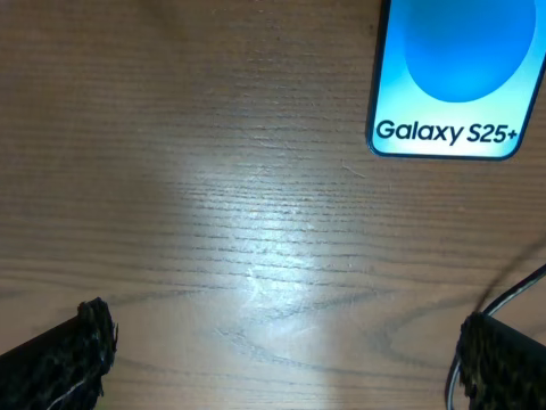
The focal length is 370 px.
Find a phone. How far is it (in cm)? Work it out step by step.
Pixel: (460, 73)
Endpoints: (374, 75), (541, 80)
Apparent span = √((541 − 374)² + (80 − 75)²) = 167 px
True span ≈ 7.5 cm
Distance from the camera = focal length × true span / apparent span = 370 × 7.5 / 167 = 16.6 cm
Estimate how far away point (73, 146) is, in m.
0.180
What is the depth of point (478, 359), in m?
0.089
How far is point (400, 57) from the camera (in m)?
0.159
